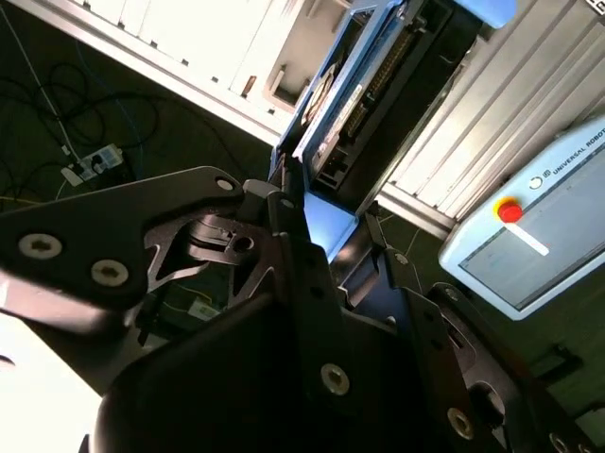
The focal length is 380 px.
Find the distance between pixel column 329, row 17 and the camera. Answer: 417 millimetres
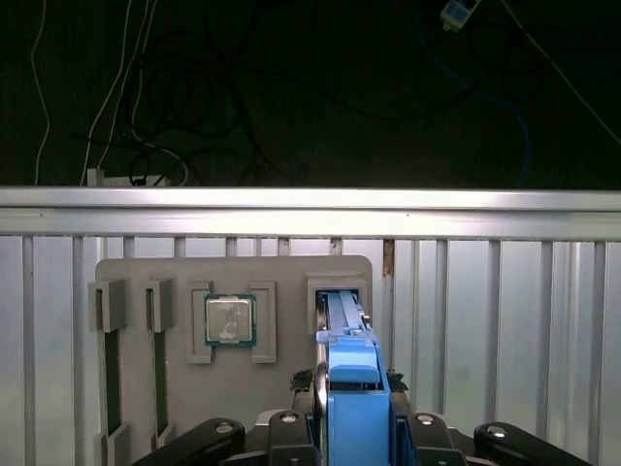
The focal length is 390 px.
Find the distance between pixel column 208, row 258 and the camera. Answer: 283 millimetres
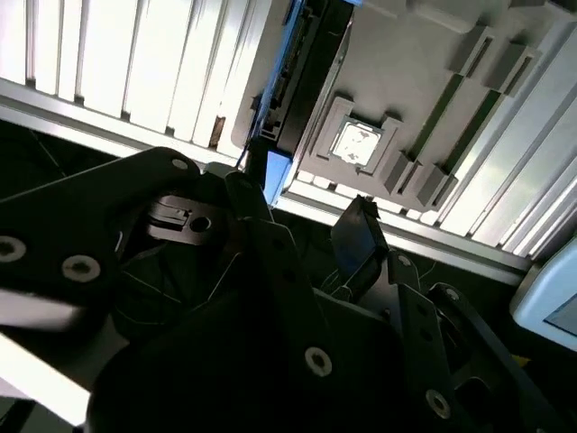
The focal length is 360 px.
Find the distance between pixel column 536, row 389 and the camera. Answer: 89 millimetres
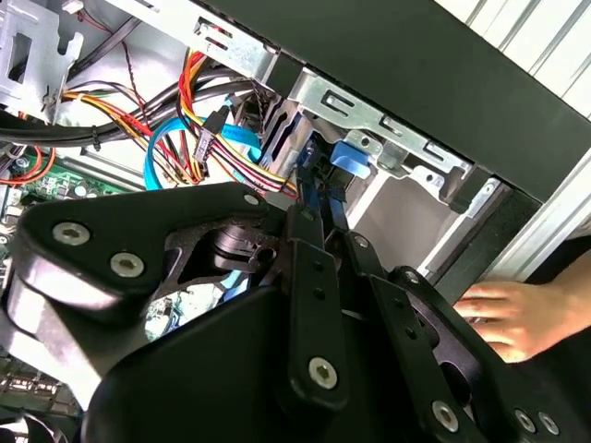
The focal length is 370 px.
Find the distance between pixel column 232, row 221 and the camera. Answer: 102 millimetres
